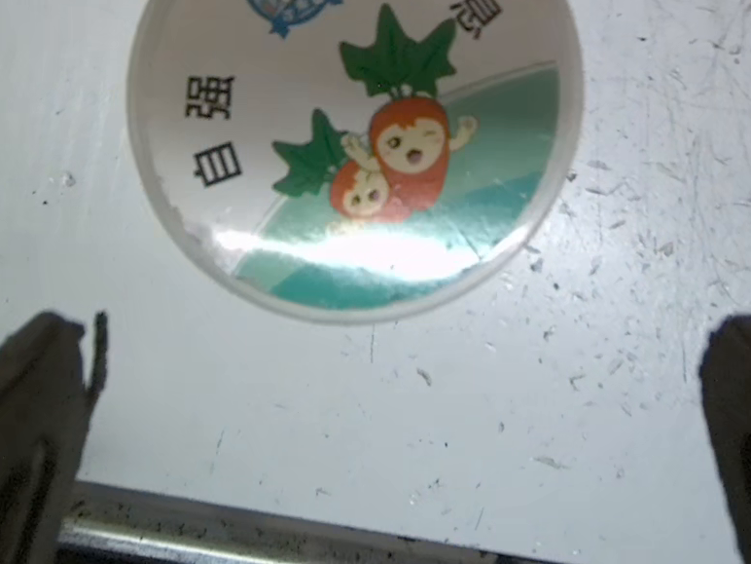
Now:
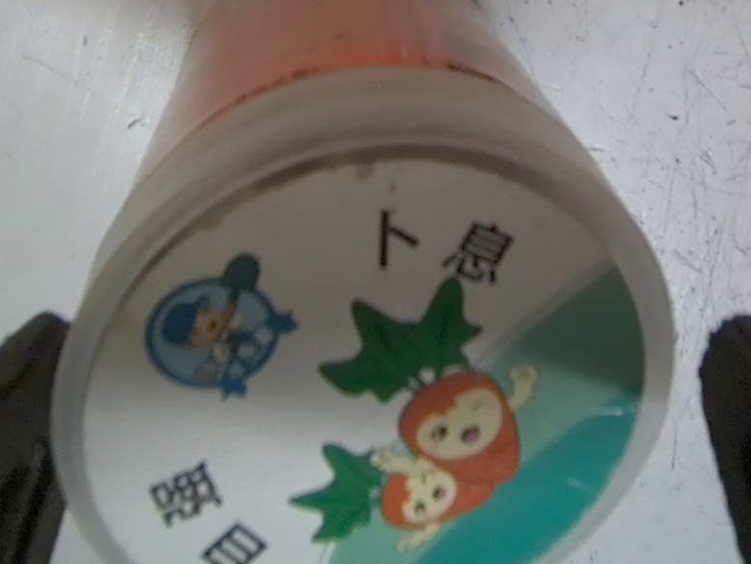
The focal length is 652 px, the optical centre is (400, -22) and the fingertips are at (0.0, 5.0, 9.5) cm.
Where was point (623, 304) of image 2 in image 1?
[551, 101]
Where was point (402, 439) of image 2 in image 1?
[368, 134]
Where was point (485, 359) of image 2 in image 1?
[448, 98]
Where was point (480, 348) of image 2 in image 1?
[448, 86]
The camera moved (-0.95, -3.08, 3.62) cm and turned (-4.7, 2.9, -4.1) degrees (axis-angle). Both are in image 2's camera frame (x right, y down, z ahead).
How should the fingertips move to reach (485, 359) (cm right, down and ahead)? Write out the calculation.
Same point in image 1: (448, 98)
Lens distortion: small
With the camera's turn undone = (448, 98) rotated by (4.7, -2.9, 4.1) degrees = (408, 45)
Disparity in y = 45 - 359 = -314 px
Pixels from centre = 45 - (-22) = 67 px
Depth = (focal length · move down - pixels from centre · move ahead) / disparity = (652 · (-3.08) - 67 · 3.62) / (-314) = (-2008.16 - 242.54) / (-314) = -2250.7 / (-314) = 7.2 cm
Right of the camera ≈ 0.9 cm
Down from the camera ≈ 3.9 cm
Offset = (right, down, depth) - fingertips = (0.9, 3.9, 7.2) - (0.0, 5.0, 9.5) = (0.9, -1.1, -2.3) cm
Between the fingers? no
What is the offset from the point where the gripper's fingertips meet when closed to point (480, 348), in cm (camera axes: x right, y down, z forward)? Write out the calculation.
Same point in image 1: (448, 86)
Lens distortion: small
With the camera's turn undone = (448, 86) rotated by (4.7, -2.9, 4.1) degrees = (409, 33)
Disparity in y = 33 - 348 = -315 px
Pixels from centre = 33 - (-22) = 55 px
Depth = (focal length · move down - pixels from centre · move ahead) / disparity = (652 · (-3.08) - 55 · 3.62) / (-315) = (-2008.16 - 199.1) / (-315) = -2207.26 / (-315) = 7.0 cm
Right of the camera ≈ 0.9 cm
Down from the camera ≈ 3.7 cm
Offset = (right, down, depth) - fingertips = (0.9, 3.7, 7.0) - (0.0, 5.0, 9.5) = (0.9, -1.3, -2.5) cm
Between the fingers? no
